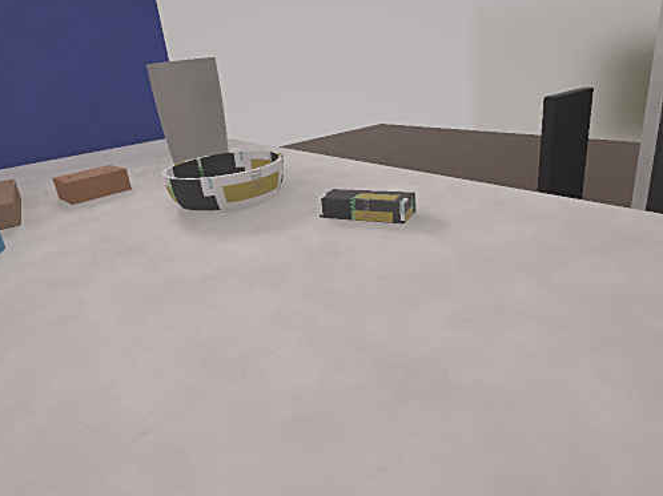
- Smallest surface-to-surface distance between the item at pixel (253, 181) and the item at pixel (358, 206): 3 in
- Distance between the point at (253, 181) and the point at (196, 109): 10 in
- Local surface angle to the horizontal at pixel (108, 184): 90 degrees
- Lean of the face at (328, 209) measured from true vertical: 0 degrees
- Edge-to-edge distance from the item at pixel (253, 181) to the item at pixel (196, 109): 5 in
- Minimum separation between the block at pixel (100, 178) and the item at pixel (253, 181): 4 in
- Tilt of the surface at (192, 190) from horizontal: 83 degrees
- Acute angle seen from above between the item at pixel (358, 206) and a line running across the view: 27 degrees
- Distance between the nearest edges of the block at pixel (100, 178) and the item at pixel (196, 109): 3 in
